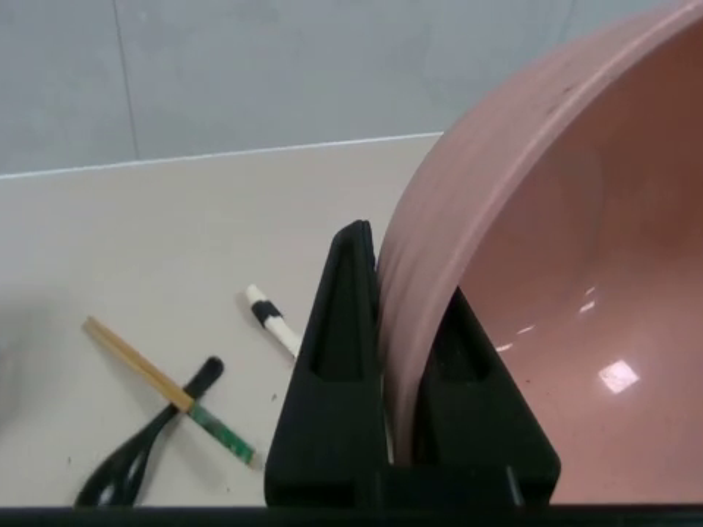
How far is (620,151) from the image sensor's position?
0.137 m

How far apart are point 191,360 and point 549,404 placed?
13.75 inches

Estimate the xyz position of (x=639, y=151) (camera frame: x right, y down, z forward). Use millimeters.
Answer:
(84, -33, 138)

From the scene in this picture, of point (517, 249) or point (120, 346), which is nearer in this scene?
point (517, 249)

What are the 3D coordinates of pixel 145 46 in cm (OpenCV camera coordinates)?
(-25.5, -27.0, 58.7)

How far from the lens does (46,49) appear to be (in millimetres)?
539

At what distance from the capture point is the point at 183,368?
0.426m

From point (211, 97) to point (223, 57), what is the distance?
2.19 inches

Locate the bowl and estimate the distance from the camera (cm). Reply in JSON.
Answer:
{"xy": [614, 293], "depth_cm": 16.2}

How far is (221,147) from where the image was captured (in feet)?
2.347

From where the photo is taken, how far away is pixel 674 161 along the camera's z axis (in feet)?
0.460

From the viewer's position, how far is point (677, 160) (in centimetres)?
14.0

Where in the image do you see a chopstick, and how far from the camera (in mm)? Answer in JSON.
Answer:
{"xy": [145, 376], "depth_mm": 397}

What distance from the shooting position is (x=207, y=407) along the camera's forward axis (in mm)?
398

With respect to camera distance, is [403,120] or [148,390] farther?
[403,120]

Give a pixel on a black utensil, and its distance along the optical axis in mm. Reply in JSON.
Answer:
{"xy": [128, 463], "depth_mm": 326}

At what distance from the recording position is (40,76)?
552 mm

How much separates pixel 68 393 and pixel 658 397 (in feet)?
1.352

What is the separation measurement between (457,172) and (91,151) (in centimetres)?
66.2

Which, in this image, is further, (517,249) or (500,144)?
(517,249)
